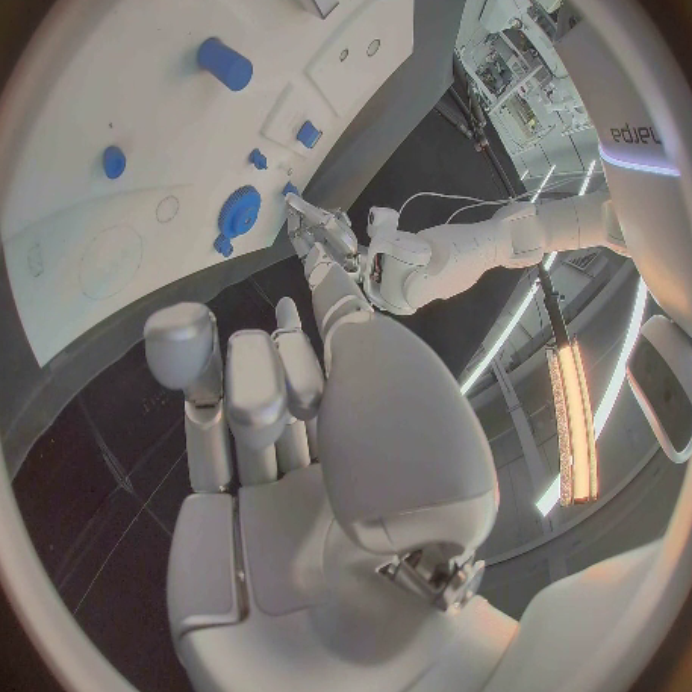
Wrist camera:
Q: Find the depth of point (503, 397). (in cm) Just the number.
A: 225.0
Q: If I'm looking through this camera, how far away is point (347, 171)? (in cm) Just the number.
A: 42.7
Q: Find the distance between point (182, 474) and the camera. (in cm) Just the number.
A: 49.8
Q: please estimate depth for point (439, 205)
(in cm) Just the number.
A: 76.6
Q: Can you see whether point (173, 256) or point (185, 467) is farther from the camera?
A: point (185, 467)
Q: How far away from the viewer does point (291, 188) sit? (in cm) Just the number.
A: 27.0
